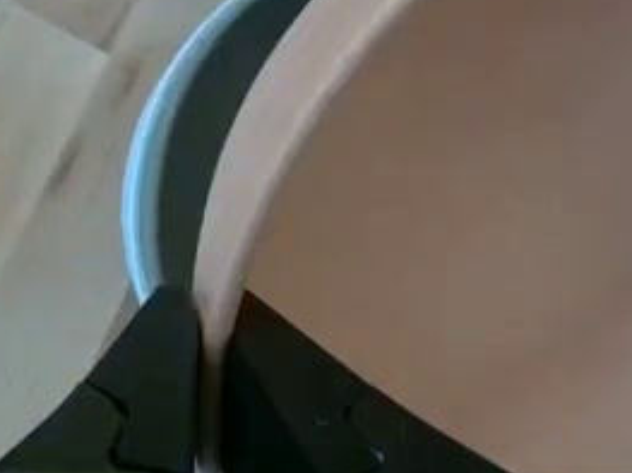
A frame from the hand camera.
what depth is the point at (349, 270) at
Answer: 119 mm
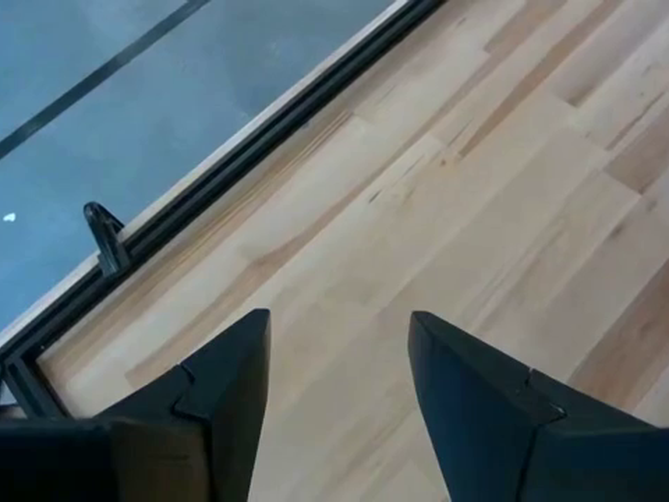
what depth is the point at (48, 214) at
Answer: 1486 mm
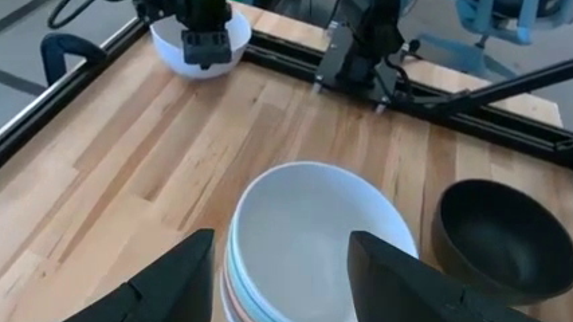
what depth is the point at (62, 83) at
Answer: 588 mm
